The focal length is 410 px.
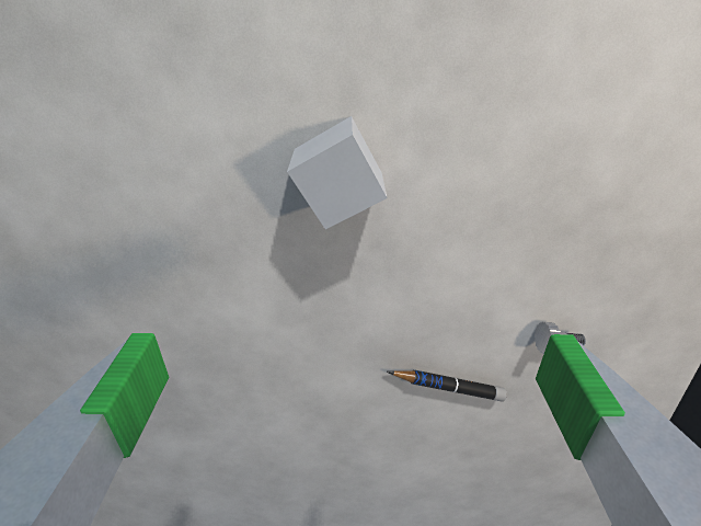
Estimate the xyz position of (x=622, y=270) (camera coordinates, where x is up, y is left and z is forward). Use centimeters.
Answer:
(-0.5, -19.3, 28.9)

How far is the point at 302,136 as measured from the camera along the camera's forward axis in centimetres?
23.5

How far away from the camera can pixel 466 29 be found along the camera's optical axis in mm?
207

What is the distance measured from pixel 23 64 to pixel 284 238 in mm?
165

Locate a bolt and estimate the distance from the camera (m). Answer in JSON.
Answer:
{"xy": [550, 329], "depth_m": 0.298}

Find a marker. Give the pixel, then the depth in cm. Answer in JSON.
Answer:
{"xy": [451, 384], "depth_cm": 33.7}

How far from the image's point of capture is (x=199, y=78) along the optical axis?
0.22 metres

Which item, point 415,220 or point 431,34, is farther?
point 415,220

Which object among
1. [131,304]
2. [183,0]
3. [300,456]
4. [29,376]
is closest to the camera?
[183,0]

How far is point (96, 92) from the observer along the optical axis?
0.22 meters

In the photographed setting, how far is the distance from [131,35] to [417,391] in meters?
0.32

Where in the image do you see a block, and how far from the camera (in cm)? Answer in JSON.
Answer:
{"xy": [337, 173], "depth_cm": 20.8}

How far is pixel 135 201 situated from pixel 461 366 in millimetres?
273

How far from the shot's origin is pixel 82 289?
0.29 m

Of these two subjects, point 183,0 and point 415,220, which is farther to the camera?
point 415,220

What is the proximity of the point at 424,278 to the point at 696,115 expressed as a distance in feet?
0.60

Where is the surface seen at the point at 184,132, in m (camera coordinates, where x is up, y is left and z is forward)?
(0.075, 0.095, 0.233)

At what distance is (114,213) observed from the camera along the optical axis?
10.22 inches

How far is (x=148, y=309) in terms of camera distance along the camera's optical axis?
0.30 m

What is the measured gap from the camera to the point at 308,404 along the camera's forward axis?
364mm
